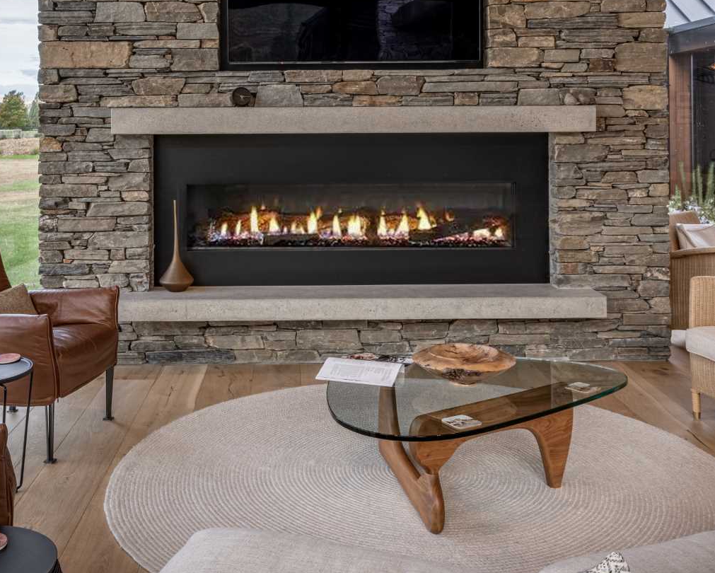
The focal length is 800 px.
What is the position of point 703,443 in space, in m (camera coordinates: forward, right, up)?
(3.37, 1.41, -0.63)

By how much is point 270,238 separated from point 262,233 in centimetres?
6

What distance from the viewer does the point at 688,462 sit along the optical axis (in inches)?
124

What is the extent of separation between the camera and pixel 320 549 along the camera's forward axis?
5.50 feet

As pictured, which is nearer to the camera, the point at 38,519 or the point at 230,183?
the point at 38,519

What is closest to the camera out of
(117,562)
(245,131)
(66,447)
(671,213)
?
(117,562)

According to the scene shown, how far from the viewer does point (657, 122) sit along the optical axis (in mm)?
4427

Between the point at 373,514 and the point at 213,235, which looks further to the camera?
the point at 213,235

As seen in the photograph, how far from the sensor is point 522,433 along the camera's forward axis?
3443mm

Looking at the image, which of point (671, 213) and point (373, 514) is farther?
point (671, 213)

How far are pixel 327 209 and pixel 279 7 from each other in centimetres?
119

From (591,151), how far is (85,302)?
2796 mm

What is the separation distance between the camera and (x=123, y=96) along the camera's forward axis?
4.37 metres

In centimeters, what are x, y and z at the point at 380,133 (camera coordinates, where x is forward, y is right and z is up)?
(443, 13, 86)

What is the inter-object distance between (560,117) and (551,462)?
211 centimetres

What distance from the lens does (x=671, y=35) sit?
5.20 metres

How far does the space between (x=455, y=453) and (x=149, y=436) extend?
50.8 inches

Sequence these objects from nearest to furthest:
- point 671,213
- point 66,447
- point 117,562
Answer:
point 117,562 < point 66,447 < point 671,213

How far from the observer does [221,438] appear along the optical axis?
346 centimetres

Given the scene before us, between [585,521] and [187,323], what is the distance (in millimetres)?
2552

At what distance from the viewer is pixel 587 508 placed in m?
2.80

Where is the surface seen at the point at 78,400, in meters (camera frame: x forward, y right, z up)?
(4.01, -1.35, -0.54)

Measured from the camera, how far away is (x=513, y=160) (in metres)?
4.58
